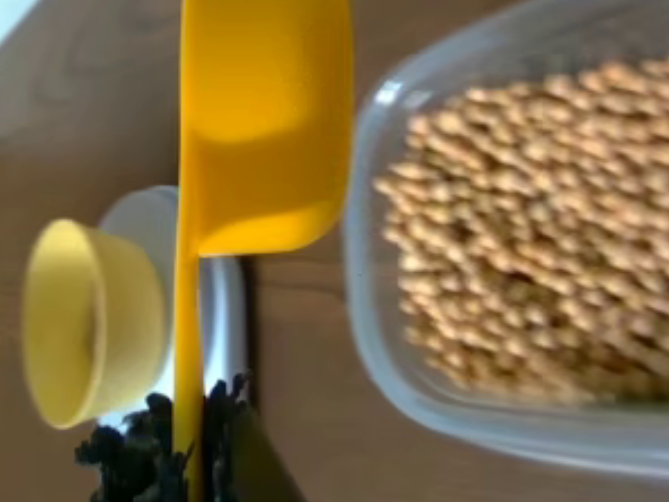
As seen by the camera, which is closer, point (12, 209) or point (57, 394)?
point (57, 394)

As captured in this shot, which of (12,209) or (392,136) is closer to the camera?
(392,136)

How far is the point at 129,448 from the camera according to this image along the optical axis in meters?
0.080

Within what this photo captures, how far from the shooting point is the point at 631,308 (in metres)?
0.216

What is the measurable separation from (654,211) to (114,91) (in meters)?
0.443

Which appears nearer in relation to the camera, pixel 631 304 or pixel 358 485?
pixel 631 304

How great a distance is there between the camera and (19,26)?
73.9 centimetres

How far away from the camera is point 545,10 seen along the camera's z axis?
21.0 cm

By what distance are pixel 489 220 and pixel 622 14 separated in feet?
0.224

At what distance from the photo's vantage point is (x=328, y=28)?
0.131 meters

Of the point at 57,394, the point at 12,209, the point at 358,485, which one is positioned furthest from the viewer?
the point at 12,209

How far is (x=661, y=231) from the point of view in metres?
0.212

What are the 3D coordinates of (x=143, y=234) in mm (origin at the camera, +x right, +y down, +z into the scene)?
(-113, -10, 424)

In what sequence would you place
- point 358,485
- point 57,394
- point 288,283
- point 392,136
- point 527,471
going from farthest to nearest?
1. point 57,394
2. point 288,283
3. point 358,485
4. point 527,471
5. point 392,136

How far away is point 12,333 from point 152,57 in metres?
0.346

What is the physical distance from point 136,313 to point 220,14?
0.281m

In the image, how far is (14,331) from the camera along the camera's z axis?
690 mm

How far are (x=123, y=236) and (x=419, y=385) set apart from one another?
0.265 meters

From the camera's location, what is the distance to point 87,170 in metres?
0.584

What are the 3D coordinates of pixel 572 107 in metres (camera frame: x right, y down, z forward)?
(0.066, -0.042, 0.228)

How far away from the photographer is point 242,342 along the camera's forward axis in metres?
0.401

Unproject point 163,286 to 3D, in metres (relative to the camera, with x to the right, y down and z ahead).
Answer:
(-0.096, 0.020, 0.403)

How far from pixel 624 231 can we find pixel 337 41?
0.118 m
